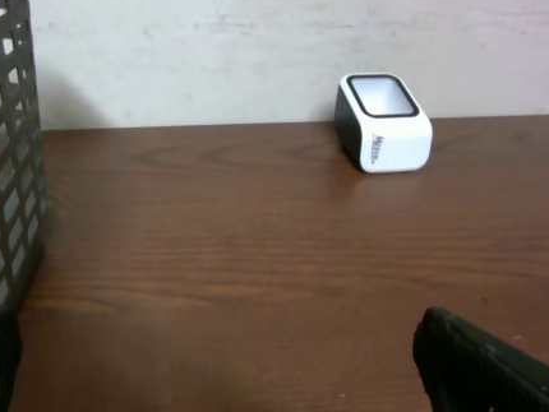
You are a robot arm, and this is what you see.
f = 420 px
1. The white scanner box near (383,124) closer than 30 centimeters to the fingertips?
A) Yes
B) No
B) No
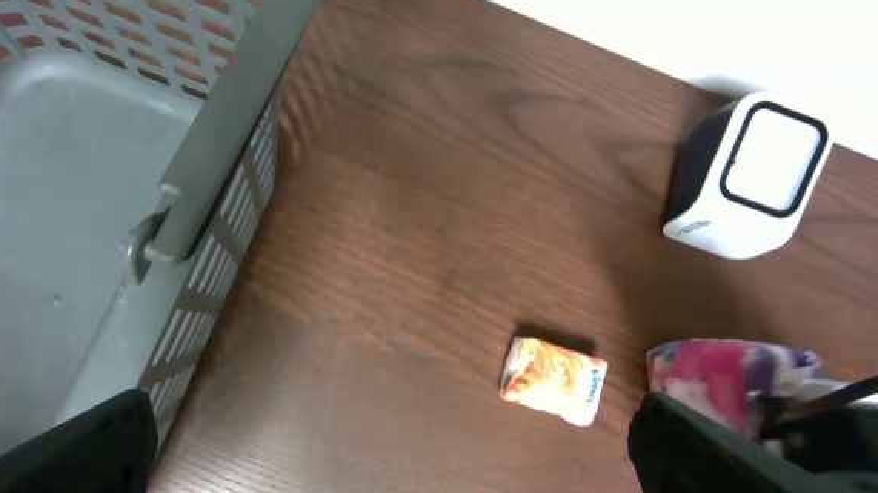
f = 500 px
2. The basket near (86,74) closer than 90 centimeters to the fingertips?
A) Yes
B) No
A) Yes
